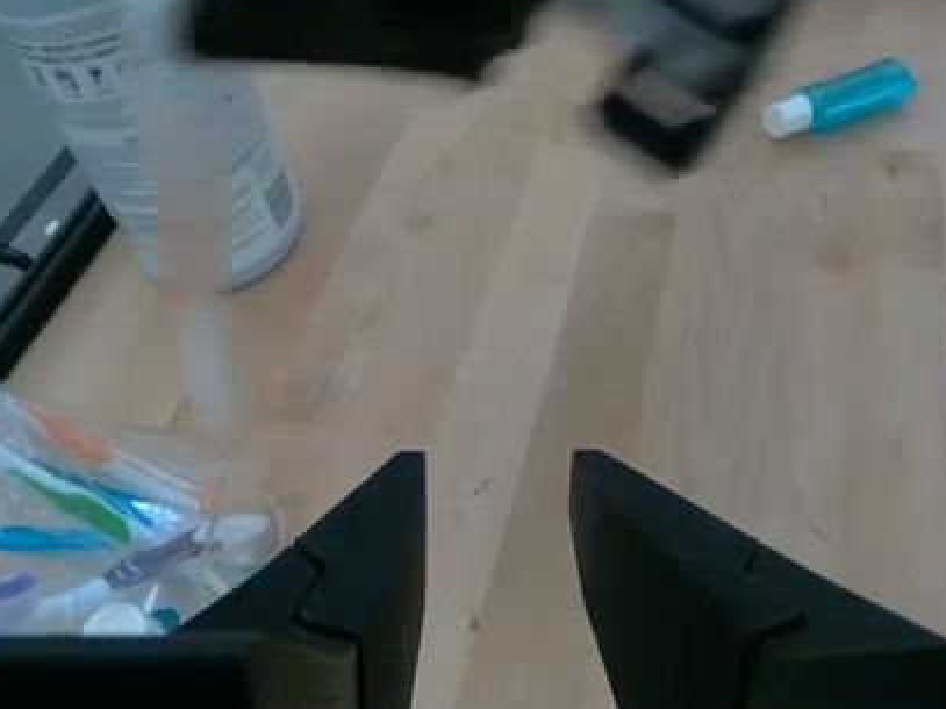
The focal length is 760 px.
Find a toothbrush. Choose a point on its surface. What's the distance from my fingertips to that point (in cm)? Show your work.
Where the fingertips would meet: at (494, 476), depth ≈ 11.0 cm
Toothbrush: at (240, 526), depth ≈ 34.3 cm
Ahead = object depth − fingertip depth = 34.3 − 11.0 = 23.3 cm
Right of the fingertips ≈ -9.4 cm
Down from the fingertips ≈ 6.4 cm
Distance = √(ahead² + right² + down²) = √(23.3² + (-9.4)² + 6.4²) = 25.9 cm
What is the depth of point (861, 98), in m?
0.449
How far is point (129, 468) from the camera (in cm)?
30.5
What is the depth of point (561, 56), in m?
0.536
